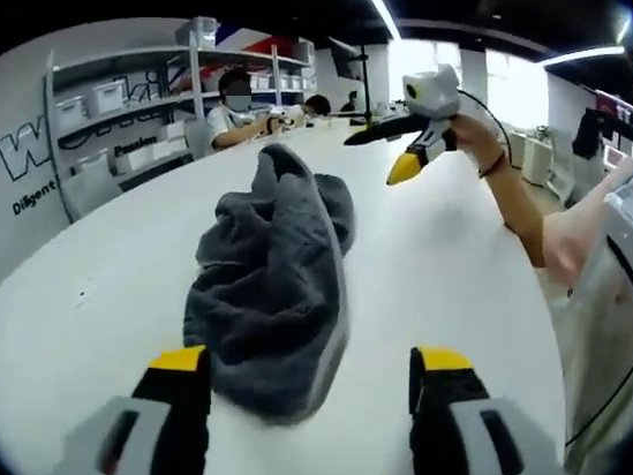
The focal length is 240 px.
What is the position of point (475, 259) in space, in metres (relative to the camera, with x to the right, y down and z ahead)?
(0.202, 0.028, 0.261)

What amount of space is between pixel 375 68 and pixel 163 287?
6214 millimetres

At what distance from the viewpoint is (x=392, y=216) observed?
1.249ft

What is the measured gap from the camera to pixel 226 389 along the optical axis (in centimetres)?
14.3

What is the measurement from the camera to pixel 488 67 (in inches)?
135.07

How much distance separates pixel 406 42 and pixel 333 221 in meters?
6.172

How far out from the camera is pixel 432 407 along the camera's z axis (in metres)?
0.057

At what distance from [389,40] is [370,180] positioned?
5.974m

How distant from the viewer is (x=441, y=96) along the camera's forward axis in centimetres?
25.9

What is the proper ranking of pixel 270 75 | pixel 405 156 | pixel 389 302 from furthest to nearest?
pixel 270 75
pixel 405 156
pixel 389 302

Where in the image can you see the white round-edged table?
[97,274]

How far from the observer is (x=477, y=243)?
0.290 m

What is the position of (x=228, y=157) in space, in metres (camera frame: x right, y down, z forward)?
(-0.399, -0.363, 1.014)

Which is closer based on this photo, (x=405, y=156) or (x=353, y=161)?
(x=405, y=156)

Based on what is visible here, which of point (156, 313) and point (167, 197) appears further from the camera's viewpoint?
point (167, 197)

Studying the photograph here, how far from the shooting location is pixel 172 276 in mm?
288

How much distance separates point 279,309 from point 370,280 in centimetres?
10.6

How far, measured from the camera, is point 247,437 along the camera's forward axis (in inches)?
4.68
